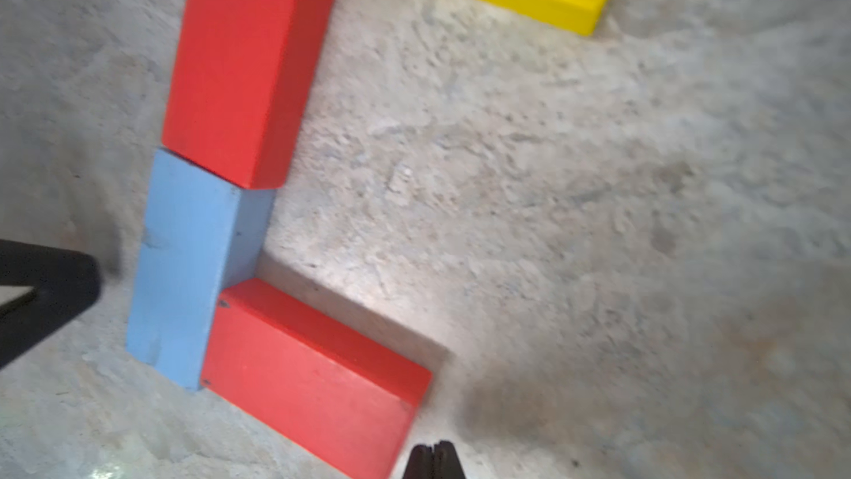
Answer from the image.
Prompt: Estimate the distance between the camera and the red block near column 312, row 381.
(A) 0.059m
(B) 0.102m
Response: (B)

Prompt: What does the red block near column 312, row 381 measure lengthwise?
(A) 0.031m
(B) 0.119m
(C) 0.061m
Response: (C)

